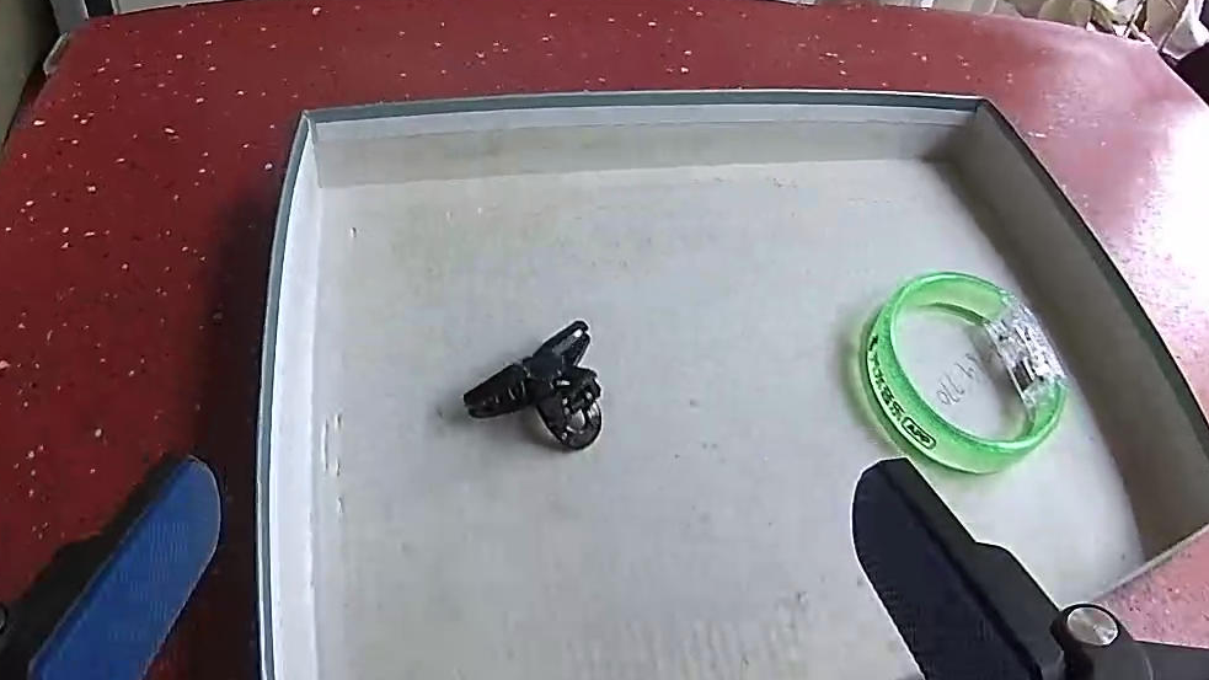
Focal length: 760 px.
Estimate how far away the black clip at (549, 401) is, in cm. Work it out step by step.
Actual span ≈ 3.0 cm
Endpoints: (522, 360), (581, 449)
Apparent span = √((581 - 522)² + (449 - 360)²) = 107 px
Distance = focal length × actual span / apparent span = 760 × 3.0 / 107 = 21.3 cm
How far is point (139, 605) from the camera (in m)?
0.080
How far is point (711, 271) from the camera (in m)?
0.258
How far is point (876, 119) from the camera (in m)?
0.294
